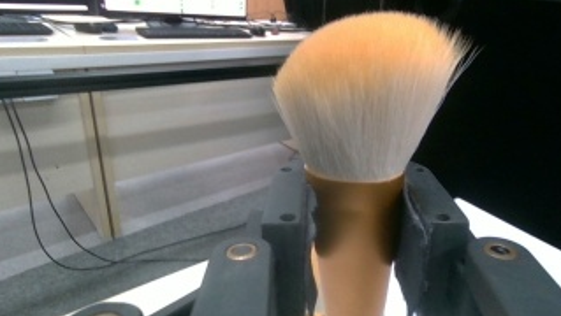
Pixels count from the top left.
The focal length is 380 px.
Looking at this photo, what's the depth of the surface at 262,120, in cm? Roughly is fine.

177 centimeters

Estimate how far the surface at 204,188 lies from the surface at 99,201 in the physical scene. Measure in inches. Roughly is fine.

20 inches

